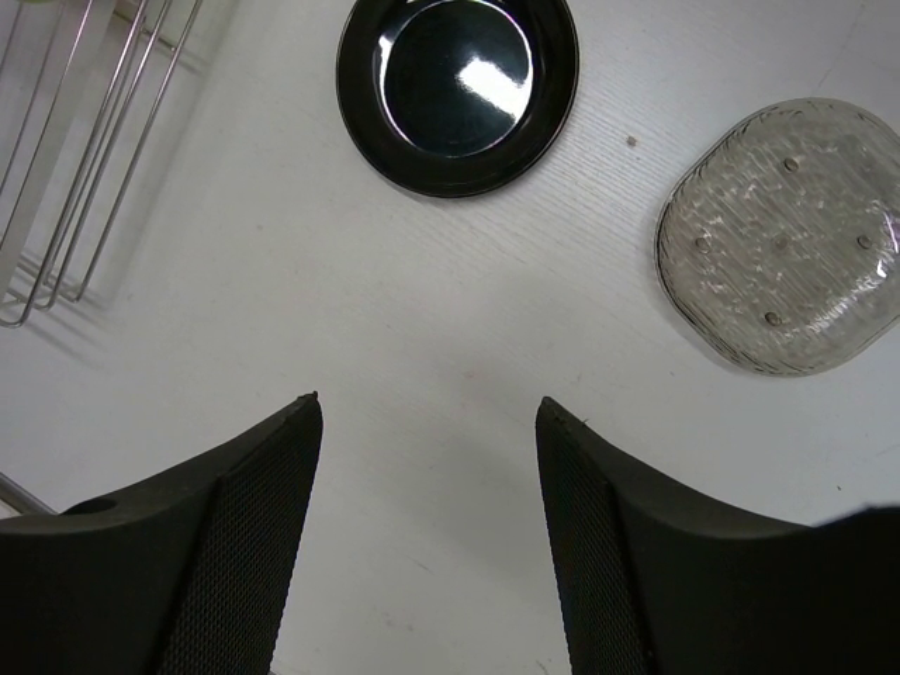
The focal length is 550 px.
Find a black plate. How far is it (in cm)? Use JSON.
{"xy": [457, 87], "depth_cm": 34.7}
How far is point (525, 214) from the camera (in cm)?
35.7
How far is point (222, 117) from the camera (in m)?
0.39
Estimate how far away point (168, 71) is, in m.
0.39
